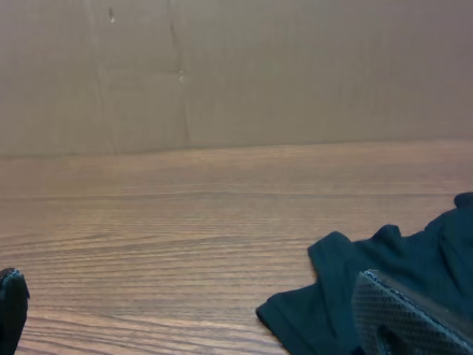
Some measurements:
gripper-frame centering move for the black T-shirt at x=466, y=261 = 9.7 inches right, 5.5 inches down
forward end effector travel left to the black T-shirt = 6.8 inches
